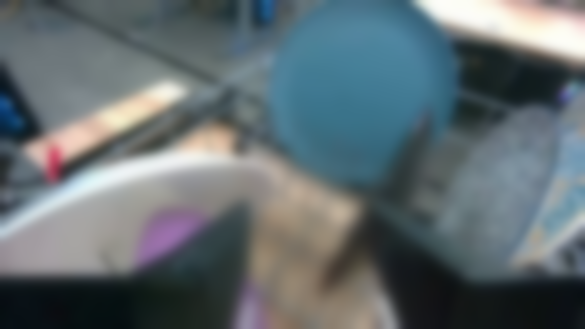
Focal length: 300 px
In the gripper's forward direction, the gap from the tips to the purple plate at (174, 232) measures 54 mm.
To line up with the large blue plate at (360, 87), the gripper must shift right.
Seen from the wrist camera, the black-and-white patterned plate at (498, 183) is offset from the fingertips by 202 mm to the right.
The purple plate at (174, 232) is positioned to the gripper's left.
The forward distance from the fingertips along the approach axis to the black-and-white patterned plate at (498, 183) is 179 mm.
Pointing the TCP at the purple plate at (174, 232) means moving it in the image down.
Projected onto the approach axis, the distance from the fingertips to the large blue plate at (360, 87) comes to 339 mm.
